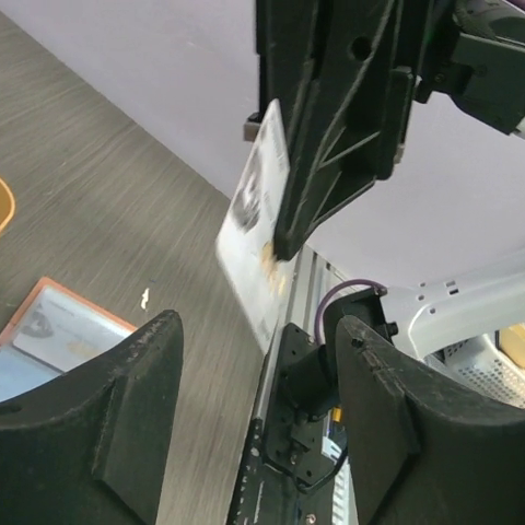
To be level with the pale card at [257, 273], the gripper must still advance 0.016 m.
